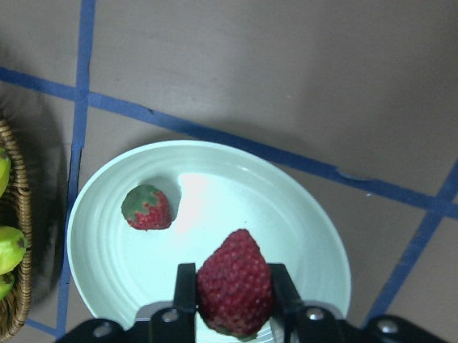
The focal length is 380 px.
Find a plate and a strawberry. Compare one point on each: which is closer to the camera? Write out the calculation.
Plate: pixel (221, 189), depth ≈ 24.9 cm
Strawberry: pixel (234, 277), depth ≈ 13.1 cm
Depths: 13.1 < 24.9
Closer to the camera: strawberry
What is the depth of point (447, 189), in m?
0.22
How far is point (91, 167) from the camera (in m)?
0.28
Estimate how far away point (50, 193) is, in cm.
29.5
